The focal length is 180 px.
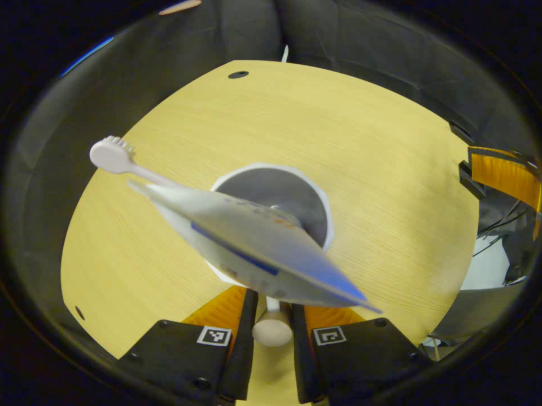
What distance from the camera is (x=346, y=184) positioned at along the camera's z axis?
0.757ft

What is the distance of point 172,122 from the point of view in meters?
0.316

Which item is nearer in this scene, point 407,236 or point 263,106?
point 407,236

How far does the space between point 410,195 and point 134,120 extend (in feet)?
1.954

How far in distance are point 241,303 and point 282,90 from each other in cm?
43.8

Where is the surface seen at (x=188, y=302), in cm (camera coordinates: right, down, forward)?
(-10.5, 14.2, 17.8)

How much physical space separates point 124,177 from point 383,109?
0.575 meters

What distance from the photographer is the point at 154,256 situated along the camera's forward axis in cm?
20.4

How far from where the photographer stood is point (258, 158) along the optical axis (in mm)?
257

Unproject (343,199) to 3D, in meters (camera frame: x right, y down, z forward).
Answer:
(0.095, -0.005, 0.222)

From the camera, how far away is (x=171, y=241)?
0.700ft

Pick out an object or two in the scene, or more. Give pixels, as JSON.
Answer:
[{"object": "cup", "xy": [274, 195]}]

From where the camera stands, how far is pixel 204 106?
1.081 feet

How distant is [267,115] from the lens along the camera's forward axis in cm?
29.8

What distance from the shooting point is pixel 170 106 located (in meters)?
0.344

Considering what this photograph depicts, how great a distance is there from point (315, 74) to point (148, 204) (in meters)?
0.543

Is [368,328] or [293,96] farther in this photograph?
[293,96]

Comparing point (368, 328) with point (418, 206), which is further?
point (418, 206)
